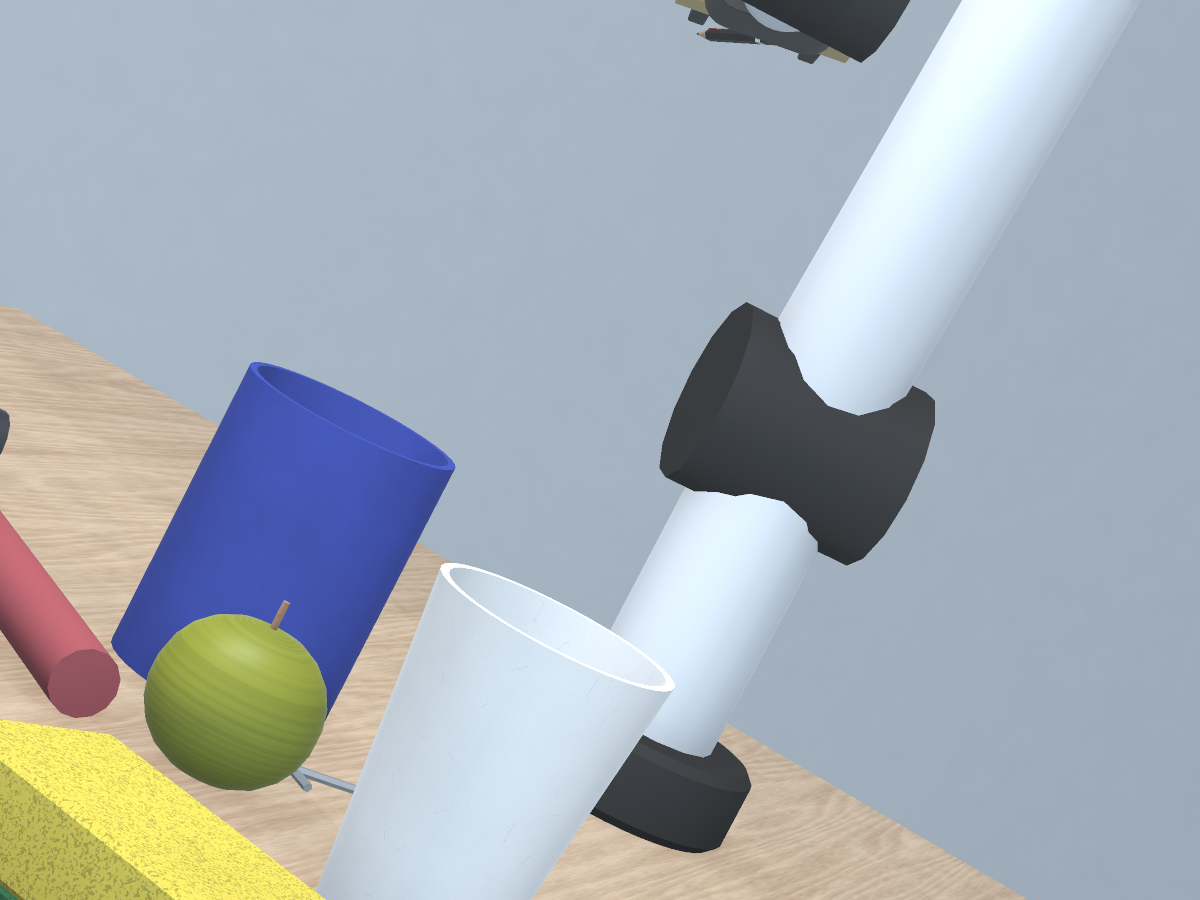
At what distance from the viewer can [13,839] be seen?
93.8 centimetres

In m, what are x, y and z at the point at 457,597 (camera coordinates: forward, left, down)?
(1.045, 0.043, 0.045)

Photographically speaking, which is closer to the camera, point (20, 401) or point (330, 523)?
point (330, 523)

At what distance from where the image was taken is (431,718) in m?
1.045

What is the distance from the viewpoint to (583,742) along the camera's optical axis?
1.042 m

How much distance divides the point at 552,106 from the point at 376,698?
3.835 metres

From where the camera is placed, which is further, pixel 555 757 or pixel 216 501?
pixel 216 501

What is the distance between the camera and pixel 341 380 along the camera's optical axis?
5.183 m

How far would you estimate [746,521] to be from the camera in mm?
1385

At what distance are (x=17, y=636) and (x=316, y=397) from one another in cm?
17.7

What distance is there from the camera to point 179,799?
38.82 inches

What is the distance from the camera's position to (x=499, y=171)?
517.6 cm

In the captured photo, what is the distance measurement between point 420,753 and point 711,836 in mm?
377

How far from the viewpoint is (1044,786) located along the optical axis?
19.736ft

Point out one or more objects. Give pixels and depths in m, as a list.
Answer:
- mug (291,523): 1.227 m

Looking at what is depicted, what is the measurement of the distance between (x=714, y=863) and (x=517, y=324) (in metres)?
3.888

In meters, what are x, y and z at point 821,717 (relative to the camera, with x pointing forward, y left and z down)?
(5.765, -0.369, 0.446)

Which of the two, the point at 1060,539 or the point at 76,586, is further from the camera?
the point at 1060,539
